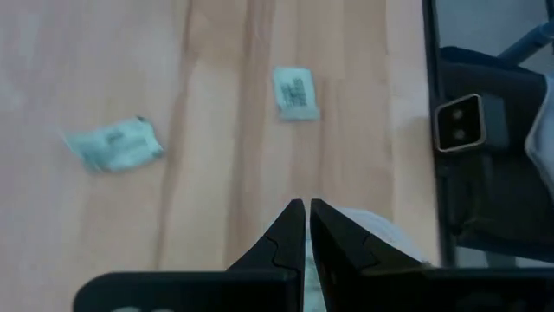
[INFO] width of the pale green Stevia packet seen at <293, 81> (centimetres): 3
